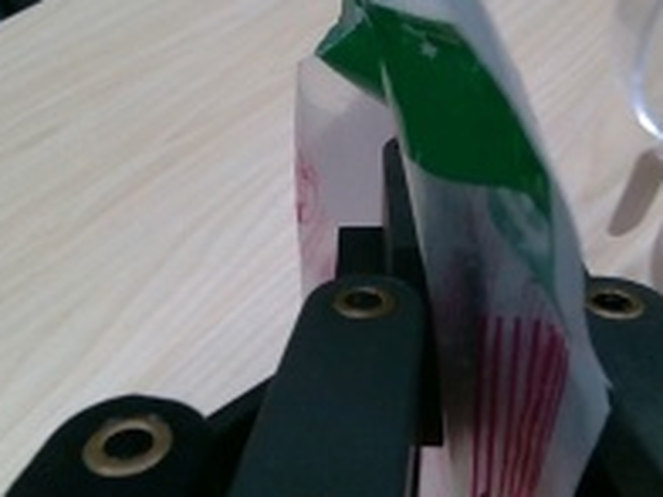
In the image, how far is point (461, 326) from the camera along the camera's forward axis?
7.8 cm

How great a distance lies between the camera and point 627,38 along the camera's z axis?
8.05 inches

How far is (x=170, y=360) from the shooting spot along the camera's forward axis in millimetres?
325

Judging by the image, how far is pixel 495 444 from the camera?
0.075 m

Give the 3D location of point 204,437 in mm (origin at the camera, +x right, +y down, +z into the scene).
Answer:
(-10, 16, 63)

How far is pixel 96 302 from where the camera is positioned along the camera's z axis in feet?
1.134

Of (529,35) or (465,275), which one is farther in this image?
(529,35)

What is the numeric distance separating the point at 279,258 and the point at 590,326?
28.2cm

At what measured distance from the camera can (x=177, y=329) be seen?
334mm

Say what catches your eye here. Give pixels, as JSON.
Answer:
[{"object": "pouch", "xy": [458, 170]}]

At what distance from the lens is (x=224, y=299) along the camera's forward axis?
34.1cm

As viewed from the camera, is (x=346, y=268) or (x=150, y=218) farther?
(x=150, y=218)

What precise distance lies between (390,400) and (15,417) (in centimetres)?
29.2

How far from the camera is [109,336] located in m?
0.335

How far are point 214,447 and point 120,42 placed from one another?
432mm

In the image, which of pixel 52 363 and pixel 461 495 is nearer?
pixel 461 495

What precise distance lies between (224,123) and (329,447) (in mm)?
362

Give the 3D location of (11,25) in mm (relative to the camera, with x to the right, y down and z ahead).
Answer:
(-202, -143, 472)
